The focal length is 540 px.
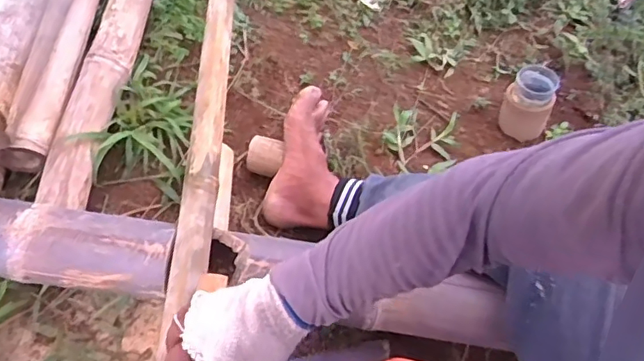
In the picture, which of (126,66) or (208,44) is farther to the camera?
(126,66)

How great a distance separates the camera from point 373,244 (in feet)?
1.572

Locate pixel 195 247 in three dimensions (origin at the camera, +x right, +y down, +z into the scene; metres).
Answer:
(-0.150, 0.079, 0.644)

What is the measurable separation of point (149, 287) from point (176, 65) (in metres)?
0.503

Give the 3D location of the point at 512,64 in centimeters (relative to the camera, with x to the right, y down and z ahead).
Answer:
(37.0, -22.5, 105.6)

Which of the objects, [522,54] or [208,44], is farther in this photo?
[522,54]

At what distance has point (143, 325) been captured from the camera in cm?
75.8

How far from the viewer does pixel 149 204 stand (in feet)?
2.873

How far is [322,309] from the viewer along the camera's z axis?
1.649 ft

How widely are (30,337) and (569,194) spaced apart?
0.713 meters

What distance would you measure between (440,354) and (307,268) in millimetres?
320

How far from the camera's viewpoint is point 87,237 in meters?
0.652

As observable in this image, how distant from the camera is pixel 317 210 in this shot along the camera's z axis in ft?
2.624

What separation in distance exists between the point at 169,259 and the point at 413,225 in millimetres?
336

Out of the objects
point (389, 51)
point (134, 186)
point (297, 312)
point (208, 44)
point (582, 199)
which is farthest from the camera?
point (389, 51)

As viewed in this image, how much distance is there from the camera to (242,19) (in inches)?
43.08

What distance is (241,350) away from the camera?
50.3 centimetres

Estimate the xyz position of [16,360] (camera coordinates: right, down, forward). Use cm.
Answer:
(-40.8, 24.1, 72.7)

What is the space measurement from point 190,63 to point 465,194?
74.4 cm

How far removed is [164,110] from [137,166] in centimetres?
10.6

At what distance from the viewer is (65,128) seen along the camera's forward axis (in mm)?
834

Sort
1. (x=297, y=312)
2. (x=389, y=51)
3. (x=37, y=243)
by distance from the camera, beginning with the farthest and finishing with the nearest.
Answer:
1. (x=389, y=51)
2. (x=37, y=243)
3. (x=297, y=312)
